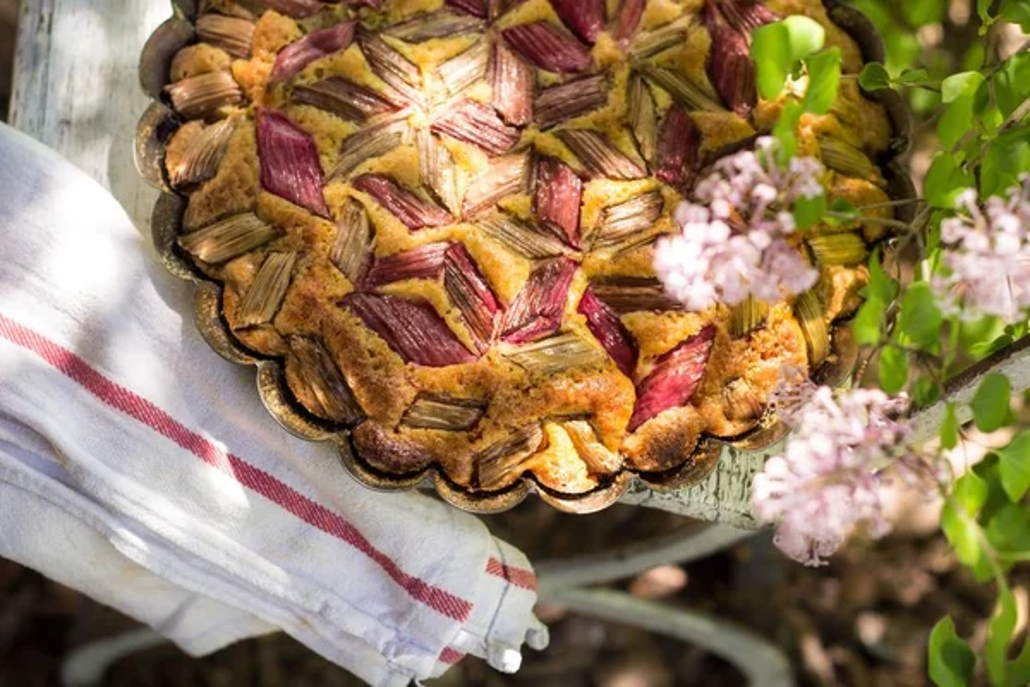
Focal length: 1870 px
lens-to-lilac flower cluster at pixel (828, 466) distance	61.6 centimetres
